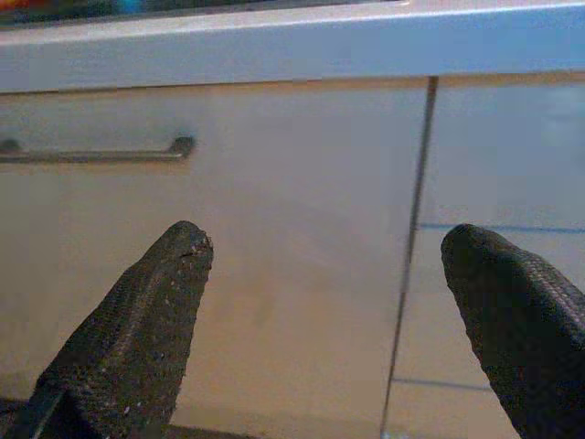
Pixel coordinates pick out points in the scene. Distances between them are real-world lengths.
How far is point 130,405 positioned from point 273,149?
239 millimetres

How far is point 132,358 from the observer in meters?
0.063

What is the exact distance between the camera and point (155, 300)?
7.0cm

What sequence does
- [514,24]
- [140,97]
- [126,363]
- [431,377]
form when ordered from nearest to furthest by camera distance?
[126,363]
[514,24]
[140,97]
[431,377]

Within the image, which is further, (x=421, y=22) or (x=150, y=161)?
(x=150, y=161)

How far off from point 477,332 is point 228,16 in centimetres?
23.1

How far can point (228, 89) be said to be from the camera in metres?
0.259

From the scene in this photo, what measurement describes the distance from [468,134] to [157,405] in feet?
0.833

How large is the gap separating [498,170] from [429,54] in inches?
4.12

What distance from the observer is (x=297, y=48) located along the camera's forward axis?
0.230 meters

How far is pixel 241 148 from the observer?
289 millimetres

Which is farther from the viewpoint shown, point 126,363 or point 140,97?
point 140,97

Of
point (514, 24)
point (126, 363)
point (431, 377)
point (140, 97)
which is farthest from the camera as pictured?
point (431, 377)

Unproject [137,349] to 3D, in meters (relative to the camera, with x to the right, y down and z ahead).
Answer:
(-0.027, 0.023, 0.064)

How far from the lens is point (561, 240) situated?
300 mm

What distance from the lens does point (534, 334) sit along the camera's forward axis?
0.219 ft

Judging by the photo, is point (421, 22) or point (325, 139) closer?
point (421, 22)

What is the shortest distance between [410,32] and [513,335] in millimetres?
195

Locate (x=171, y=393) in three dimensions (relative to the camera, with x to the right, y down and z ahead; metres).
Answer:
(-0.025, 0.035, 0.074)

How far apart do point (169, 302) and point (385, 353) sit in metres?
0.415

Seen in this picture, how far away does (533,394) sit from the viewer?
0.217 ft

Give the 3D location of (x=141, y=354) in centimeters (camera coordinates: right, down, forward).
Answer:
(-2.7, 2.4, 6.5)

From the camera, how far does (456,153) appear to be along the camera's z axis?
10.49 inches
